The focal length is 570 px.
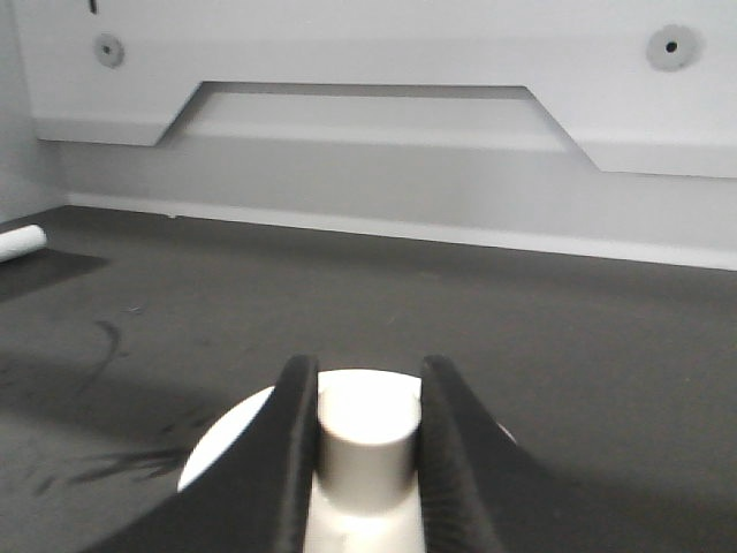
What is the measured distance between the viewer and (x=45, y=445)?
43.2 centimetres

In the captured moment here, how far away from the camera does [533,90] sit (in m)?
0.77

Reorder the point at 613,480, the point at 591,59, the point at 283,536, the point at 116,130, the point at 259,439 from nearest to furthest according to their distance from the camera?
1. the point at 283,536
2. the point at 259,439
3. the point at 613,480
4. the point at 591,59
5. the point at 116,130

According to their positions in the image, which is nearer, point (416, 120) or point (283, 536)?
point (283, 536)

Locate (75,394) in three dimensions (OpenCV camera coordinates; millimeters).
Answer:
(-256, 118, 497)

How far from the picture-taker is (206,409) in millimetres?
474

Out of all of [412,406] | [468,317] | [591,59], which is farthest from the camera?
[591,59]

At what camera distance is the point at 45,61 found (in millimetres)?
1006

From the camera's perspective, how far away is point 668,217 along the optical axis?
0.78 metres

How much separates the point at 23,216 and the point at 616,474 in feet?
3.50

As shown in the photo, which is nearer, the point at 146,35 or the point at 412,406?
the point at 412,406

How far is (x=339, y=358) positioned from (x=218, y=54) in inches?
22.98

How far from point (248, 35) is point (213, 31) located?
60 millimetres

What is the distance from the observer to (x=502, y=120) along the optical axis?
2.650ft

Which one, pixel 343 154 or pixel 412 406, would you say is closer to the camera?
pixel 412 406

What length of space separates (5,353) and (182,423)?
243 mm

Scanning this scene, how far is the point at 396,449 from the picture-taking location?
104 mm

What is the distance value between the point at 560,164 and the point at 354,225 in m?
0.33

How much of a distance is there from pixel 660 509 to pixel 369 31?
0.68 m

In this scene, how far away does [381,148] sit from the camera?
88.2 centimetres

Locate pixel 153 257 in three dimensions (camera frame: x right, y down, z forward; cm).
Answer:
(-31.7, -0.2, 83.5)

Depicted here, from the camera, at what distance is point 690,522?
1.187ft

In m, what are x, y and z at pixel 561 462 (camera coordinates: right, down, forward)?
(0.138, 0.147, 0.413)
